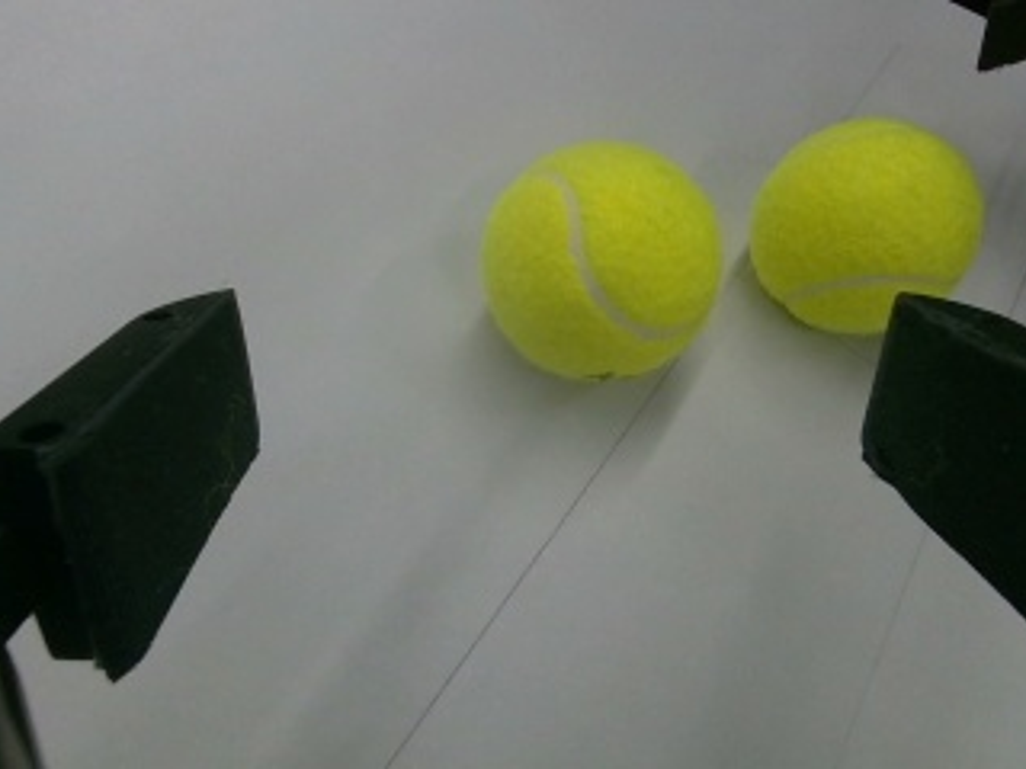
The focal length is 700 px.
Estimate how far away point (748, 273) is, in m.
0.253
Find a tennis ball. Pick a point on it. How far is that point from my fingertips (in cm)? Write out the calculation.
Where the fingertips would meet: pixel (546, 354), depth ≈ 10.8 cm
Tennis ball: pixel (604, 264), depth ≈ 16.9 cm
Forward = object depth − fingertip depth = 16.9 − 10.8 = 6.1 cm
Right of the fingertips ≈ 1.7 cm
Down from the fingertips ≈ -2.5 cm
Straight-line distance = √(forward² + right² + down²) = √(6.1² + 1.7² + (-2.5)²) = 6.8 cm
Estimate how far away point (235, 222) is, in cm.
22.6
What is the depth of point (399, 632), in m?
0.175
